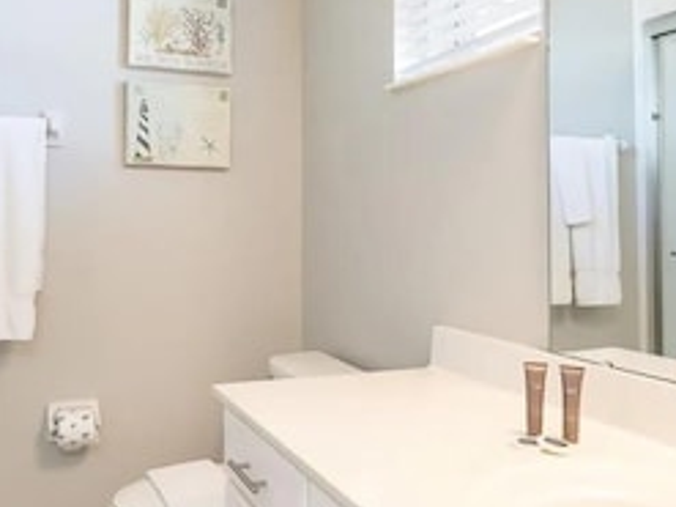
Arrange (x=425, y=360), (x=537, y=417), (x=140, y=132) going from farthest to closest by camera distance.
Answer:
(x=140, y=132) > (x=425, y=360) > (x=537, y=417)

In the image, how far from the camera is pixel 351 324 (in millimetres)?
2049

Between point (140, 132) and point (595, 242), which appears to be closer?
point (595, 242)

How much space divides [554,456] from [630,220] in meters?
0.43

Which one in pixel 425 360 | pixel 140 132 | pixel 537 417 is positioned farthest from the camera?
pixel 140 132

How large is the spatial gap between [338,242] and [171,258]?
533mm

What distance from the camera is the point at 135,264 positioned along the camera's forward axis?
83.3 inches

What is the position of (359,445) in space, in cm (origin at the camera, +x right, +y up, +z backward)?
(2, -29, -107)

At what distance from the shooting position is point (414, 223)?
1750mm

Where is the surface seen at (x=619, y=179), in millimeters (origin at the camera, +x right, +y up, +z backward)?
(475, 132, -1241)

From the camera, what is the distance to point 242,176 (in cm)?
225

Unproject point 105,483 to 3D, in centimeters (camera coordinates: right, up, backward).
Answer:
(-72, -70, -209)

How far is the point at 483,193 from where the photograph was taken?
1.52 metres

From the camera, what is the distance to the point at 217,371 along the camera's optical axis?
2.25m

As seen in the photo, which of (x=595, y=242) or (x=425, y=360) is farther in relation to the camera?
(x=425, y=360)

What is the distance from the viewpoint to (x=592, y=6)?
1.25 meters

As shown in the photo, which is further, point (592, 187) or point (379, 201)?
point (379, 201)

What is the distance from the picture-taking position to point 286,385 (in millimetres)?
1394

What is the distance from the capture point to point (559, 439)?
45.0 inches

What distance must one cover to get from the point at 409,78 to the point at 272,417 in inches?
36.6

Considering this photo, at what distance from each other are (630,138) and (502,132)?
0.29m

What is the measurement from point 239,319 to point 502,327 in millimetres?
1037

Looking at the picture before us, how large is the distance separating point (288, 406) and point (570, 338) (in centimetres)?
53
